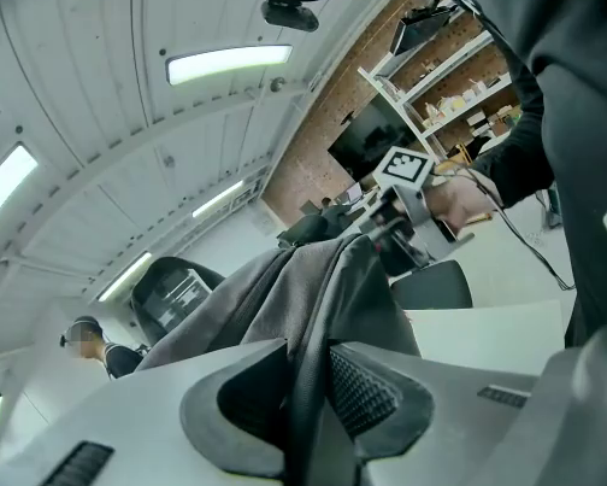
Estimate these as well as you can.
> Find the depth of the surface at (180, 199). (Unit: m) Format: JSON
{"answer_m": 2.98}
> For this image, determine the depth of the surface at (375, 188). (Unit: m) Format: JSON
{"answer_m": 2.84}
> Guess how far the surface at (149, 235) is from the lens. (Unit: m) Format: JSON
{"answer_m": 2.80}
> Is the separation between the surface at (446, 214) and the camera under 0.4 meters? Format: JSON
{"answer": true}
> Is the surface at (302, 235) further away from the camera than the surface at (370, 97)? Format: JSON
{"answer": false}
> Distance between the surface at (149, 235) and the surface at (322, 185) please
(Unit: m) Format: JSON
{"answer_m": 3.59}
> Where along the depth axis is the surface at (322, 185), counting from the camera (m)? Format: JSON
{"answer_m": 3.85}
